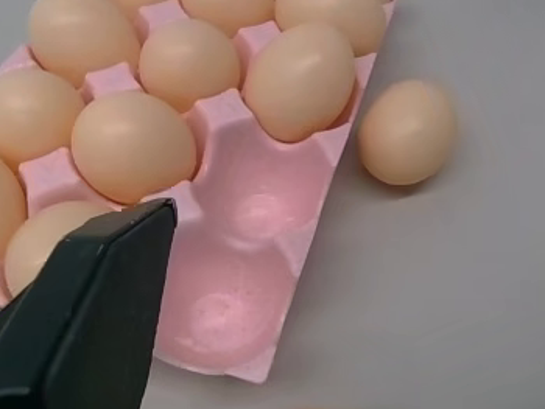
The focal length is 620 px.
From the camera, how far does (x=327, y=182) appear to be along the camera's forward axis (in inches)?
8.52

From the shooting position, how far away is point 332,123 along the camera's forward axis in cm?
23.6

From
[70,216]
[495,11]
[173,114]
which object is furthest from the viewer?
[495,11]

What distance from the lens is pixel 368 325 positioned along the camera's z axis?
21.2 centimetres

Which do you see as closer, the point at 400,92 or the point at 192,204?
the point at 192,204

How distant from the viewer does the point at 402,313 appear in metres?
0.215

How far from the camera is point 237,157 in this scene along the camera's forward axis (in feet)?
0.744

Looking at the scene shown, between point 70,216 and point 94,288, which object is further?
point 70,216

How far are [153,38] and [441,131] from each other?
0.114 metres

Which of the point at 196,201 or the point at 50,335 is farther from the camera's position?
the point at 196,201

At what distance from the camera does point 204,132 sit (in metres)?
0.222

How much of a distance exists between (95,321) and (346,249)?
167mm

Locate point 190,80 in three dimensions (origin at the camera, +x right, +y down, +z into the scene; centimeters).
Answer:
(-3.0, -4.6, 22.7)

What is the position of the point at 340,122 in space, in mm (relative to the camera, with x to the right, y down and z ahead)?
(26, -32, 236)

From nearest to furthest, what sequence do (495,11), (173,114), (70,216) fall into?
(70,216), (173,114), (495,11)

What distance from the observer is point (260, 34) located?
0.251m

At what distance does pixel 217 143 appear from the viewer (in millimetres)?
221

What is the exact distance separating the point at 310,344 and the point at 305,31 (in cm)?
11.5

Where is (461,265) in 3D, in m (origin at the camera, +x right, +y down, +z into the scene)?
(0.071, 0.023, 0.227)

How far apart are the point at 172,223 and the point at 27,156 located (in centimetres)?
13.1

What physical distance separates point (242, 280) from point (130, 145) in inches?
2.26

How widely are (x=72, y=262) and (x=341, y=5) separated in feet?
0.655

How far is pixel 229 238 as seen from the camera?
20.9cm
